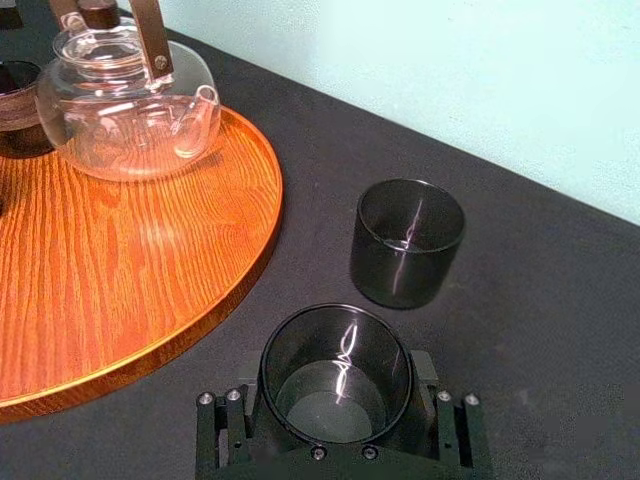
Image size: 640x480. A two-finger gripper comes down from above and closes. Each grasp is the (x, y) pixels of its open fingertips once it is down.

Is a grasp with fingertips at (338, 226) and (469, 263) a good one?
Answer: Yes

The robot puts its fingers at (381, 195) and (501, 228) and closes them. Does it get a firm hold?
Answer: No

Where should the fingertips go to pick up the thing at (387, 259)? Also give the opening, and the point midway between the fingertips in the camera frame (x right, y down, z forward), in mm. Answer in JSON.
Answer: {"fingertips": [[338, 226], [469, 260]], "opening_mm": 87, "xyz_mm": [52, -2, 256]}

